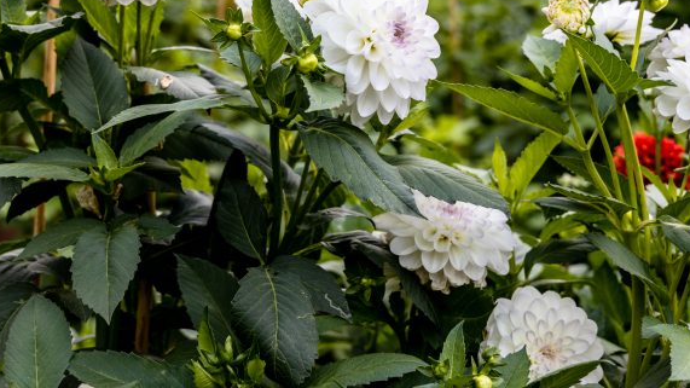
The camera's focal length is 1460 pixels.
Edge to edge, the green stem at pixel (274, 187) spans 8 mm.
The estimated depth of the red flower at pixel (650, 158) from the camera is 1082 mm.
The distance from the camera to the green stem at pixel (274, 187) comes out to 921 mm.
